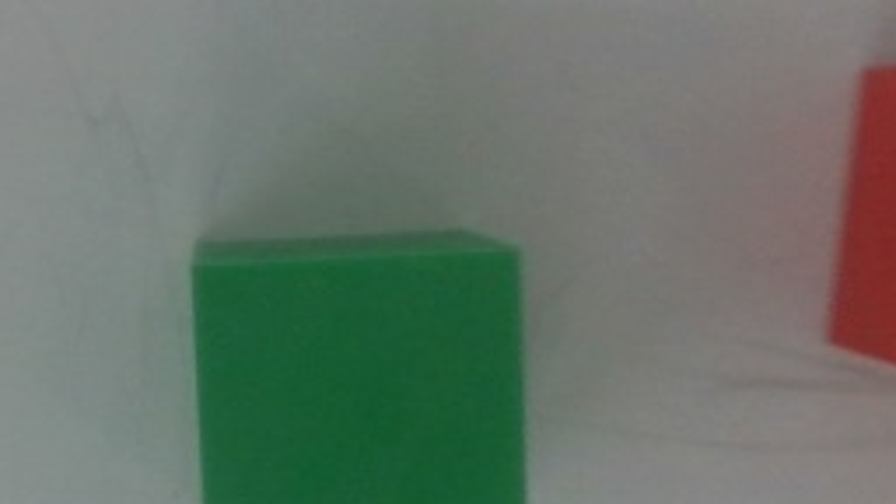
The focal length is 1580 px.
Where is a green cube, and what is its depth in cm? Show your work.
Location: (355, 327)
Edge pixels: (202, 415), (524, 400)
Size in the image = sqrt((524 - 202)**2 + (415 - 400)**2) = 322 px
Physical size ~ 4.7 cm
Depth = focal length * physical size / size in the image = 1580 * 4.7 / 322 = 23.1 cm
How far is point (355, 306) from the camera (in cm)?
22.9
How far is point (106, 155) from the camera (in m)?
0.273
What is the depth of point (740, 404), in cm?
28.3
